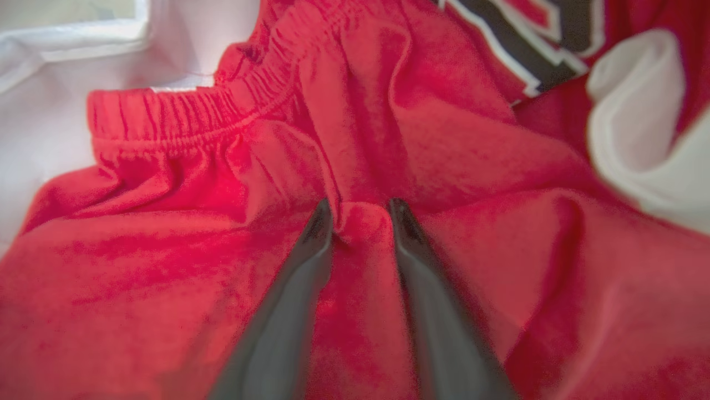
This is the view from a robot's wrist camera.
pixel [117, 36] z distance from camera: 0.089 meters
